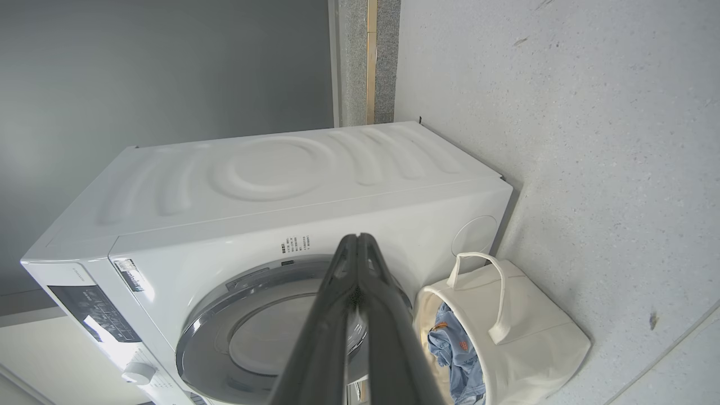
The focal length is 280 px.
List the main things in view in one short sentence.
A white front-loading washing machine, a cream fabric basket with blue clothing in it, a speckled pale floor and a dark gripper are in view.
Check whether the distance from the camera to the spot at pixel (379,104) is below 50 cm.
Nope.
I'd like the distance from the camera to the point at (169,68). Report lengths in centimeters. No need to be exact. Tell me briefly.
That's 100 cm.
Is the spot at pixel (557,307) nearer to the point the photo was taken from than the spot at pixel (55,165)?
Yep.
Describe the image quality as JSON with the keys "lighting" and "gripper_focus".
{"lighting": "dim, even indoor light", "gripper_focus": "slightly blurry"}
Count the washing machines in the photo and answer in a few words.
Just one.
